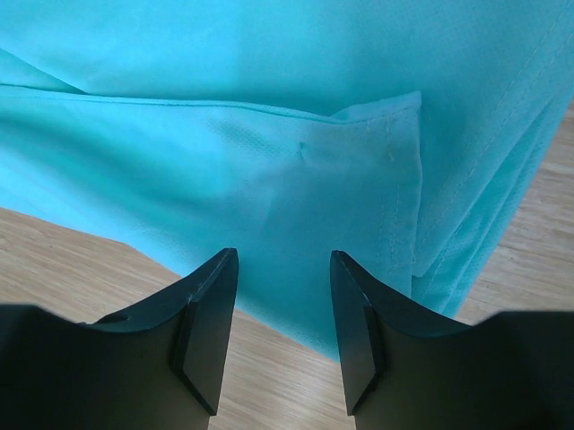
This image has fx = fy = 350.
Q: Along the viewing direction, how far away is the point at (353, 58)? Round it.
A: About 15 cm
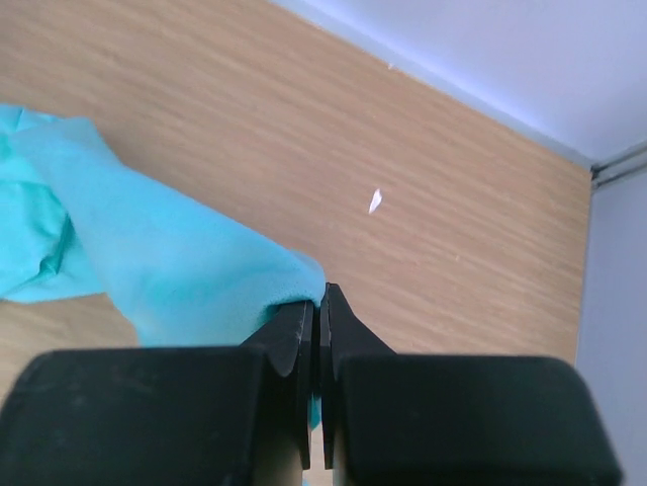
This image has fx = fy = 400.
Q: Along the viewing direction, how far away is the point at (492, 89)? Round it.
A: About 53 cm
